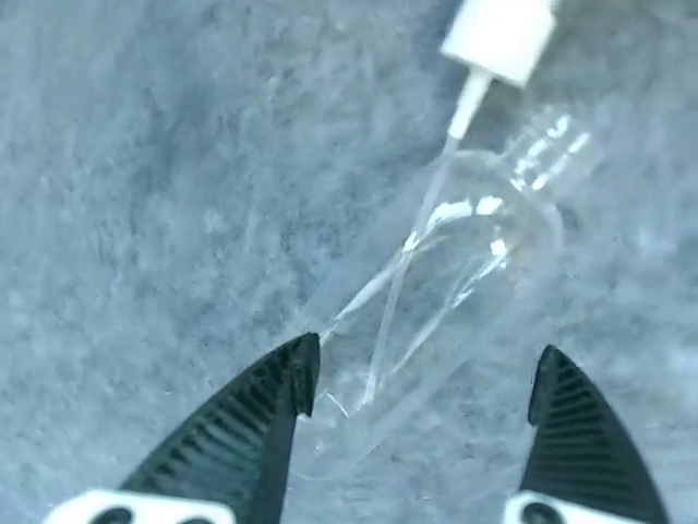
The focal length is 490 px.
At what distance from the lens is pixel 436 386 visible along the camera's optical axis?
5.54 inches

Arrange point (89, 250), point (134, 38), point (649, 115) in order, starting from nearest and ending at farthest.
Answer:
point (649, 115)
point (134, 38)
point (89, 250)

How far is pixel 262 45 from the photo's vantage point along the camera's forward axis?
129 millimetres

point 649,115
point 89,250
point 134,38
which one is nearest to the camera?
point 649,115

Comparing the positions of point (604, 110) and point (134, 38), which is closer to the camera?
point (604, 110)

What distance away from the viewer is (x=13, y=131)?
153 mm

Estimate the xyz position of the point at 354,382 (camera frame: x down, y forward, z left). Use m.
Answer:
(0.036, 0.147, 0.002)

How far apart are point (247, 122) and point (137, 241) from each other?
0.172ft

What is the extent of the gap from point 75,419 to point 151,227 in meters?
0.082

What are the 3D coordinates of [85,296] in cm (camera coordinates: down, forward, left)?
(1.1, 16.2, 9.1)

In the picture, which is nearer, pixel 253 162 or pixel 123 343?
pixel 253 162

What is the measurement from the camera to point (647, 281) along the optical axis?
121 mm

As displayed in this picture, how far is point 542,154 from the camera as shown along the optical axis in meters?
0.119

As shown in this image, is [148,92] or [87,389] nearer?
[148,92]

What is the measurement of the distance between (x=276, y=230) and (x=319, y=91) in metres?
0.040

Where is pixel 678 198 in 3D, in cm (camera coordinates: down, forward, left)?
(-1.5, 11.5, -7.4)

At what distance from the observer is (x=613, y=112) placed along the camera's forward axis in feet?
0.372

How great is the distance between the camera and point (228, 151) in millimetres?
138

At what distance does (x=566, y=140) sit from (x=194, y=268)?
10.9 centimetres

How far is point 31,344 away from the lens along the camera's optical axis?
17.3 centimetres

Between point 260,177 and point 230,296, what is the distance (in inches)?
1.49

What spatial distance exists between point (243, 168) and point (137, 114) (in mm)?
35

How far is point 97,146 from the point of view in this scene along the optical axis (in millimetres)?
147
